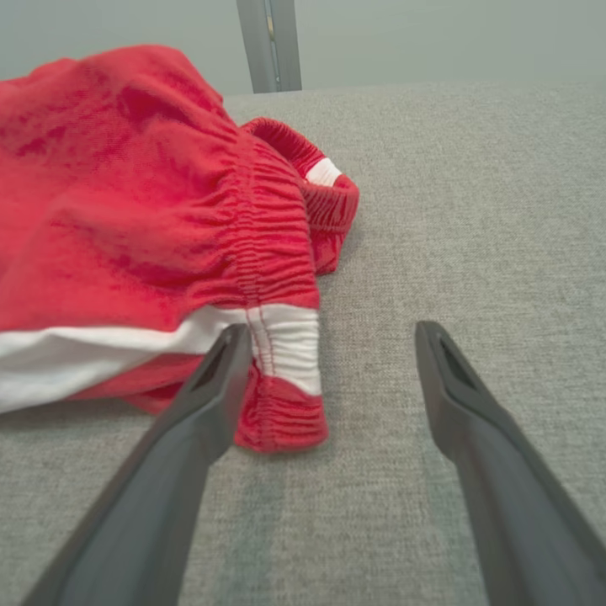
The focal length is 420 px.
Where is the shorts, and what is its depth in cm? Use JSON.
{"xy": [56, 219], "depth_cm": 11.0}
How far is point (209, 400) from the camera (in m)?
0.08
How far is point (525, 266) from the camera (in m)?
0.17
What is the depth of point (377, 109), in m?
0.28
